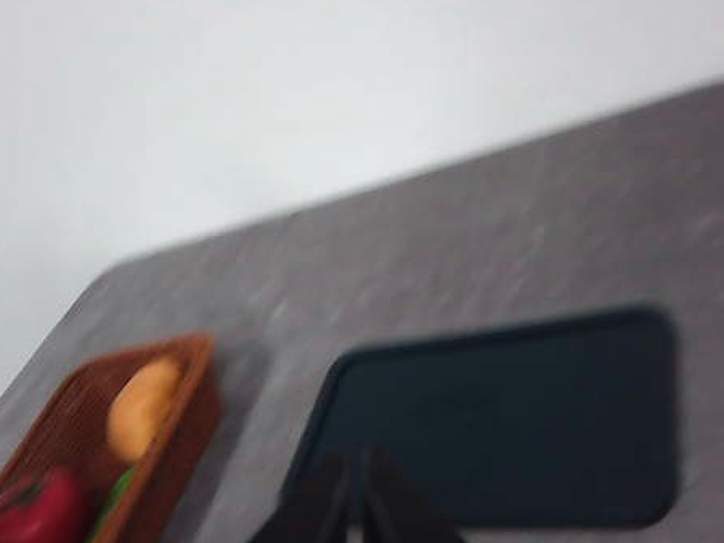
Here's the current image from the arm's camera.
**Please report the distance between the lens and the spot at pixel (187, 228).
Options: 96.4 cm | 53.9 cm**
96.4 cm

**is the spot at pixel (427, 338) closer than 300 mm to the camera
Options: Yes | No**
No

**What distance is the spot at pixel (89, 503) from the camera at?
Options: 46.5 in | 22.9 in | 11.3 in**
22.9 in

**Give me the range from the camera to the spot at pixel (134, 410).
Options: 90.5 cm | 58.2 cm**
58.2 cm

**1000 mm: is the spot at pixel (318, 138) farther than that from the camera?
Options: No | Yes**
No

